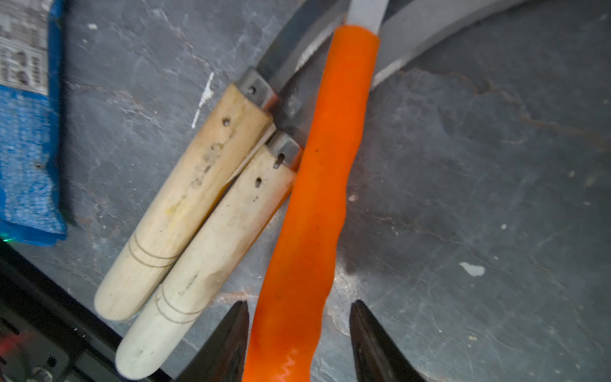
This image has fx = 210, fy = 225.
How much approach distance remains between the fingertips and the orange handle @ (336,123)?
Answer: 0.6 inches
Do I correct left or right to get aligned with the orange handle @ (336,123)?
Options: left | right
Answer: right
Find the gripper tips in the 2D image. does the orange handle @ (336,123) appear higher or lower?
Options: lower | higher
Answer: higher
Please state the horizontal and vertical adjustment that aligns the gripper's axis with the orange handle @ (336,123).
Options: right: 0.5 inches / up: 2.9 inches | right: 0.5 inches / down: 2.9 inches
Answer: right: 0.5 inches / up: 2.9 inches
